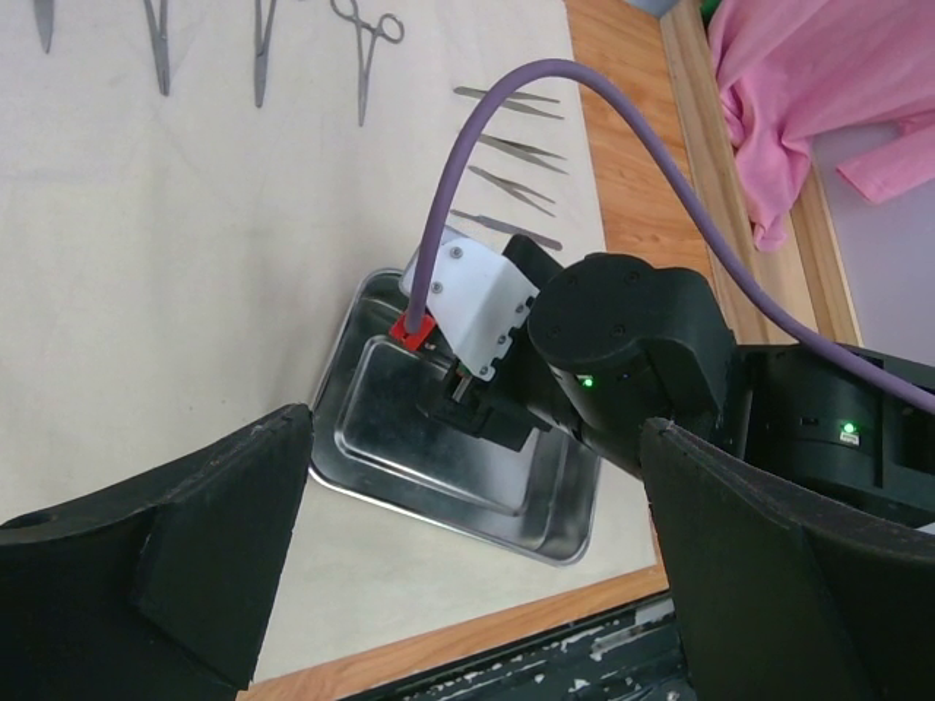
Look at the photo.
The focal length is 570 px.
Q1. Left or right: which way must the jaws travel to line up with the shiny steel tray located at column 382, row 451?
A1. Left.

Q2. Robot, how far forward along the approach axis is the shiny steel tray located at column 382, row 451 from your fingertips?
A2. ~129 millimeters.

